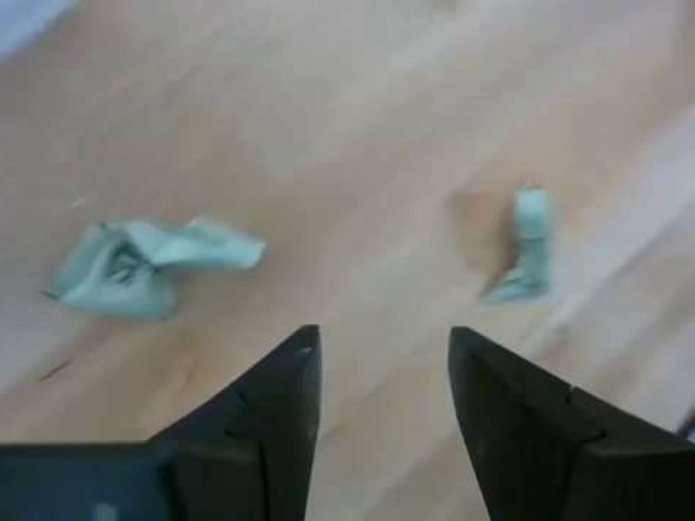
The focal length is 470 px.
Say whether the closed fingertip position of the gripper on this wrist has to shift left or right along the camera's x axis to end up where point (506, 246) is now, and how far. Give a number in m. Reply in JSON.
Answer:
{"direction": "right", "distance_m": 0.054}

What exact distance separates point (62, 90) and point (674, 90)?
0.230 m

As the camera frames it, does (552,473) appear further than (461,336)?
No

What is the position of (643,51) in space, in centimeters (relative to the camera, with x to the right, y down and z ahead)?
(11.8, -8.4, 18.7)

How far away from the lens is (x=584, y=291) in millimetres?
215

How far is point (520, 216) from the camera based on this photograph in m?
0.178

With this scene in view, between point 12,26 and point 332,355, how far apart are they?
0.420 ft

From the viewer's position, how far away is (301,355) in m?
0.087

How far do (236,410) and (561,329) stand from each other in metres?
0.189

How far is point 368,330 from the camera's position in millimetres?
171

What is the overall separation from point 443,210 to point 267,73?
0.077 metres

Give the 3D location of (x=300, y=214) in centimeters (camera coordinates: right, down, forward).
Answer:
(-1.5, -1.4, 14.7)

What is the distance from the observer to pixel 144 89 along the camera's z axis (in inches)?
4.72

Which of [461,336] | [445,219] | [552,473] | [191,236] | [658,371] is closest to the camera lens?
[552,473]

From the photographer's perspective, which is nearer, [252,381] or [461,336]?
[252,381]

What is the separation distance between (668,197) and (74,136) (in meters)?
0.243

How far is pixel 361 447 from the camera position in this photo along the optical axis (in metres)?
0.186

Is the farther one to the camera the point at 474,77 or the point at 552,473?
the point at 474,77

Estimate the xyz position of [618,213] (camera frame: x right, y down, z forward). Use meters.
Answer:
(0.121, -0.021, 0.209)

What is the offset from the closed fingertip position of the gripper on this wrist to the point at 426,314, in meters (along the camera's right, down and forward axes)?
(0.021, 0.001, 0.070)

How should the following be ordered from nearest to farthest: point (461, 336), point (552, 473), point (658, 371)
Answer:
point (552, 473), point (461, 336), point (658, 371)

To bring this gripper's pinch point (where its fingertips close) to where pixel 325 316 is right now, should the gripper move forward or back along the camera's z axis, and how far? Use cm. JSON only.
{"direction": "forward", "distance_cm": 5.2}

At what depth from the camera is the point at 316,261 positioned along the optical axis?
0.154m

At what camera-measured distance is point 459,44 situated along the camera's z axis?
153mm

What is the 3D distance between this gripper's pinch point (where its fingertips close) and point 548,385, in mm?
42

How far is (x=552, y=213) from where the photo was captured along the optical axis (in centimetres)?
19.2

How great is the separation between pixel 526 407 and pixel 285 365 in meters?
0.039
